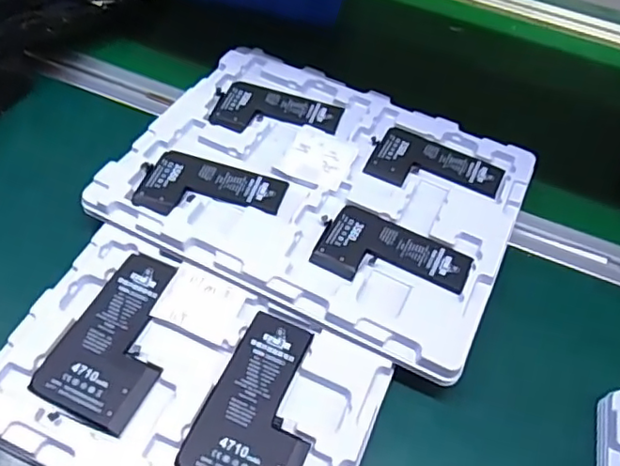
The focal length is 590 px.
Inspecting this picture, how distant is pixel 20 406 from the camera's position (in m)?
0.33

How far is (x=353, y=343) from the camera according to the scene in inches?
14.63

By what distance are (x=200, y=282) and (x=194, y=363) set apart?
57 millimetres

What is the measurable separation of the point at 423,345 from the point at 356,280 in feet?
0.20

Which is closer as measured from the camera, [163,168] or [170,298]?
[170,298]

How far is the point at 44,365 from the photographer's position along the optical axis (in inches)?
13.68

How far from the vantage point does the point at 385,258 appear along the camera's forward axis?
399 millimetres

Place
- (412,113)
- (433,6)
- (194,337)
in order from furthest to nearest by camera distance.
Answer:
1. (433,6)
2. (412,113)
3. (194,337)

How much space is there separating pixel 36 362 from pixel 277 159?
21.5 cm

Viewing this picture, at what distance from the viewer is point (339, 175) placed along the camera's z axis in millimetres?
440

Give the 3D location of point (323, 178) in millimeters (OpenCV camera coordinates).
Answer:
(10, -40, 437)

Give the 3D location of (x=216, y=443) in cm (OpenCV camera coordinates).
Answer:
(-5.2, 11.8, 32.8)

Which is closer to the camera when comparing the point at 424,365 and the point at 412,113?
the point at 424,365

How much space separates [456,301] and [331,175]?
5.16 inches

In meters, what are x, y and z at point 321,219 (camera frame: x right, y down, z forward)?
(0.008, -0.010, 0.414)

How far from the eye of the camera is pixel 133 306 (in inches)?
14.80

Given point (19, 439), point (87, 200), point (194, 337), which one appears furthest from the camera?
point (87, 200)

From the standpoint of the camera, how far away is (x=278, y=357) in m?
0.36

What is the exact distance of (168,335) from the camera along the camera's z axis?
365 mm

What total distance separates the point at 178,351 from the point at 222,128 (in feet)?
0.61

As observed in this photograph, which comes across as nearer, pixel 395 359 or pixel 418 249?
pixel 395 359

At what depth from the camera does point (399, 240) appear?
16.09 inches

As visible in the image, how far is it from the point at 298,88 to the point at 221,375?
0.861 ft
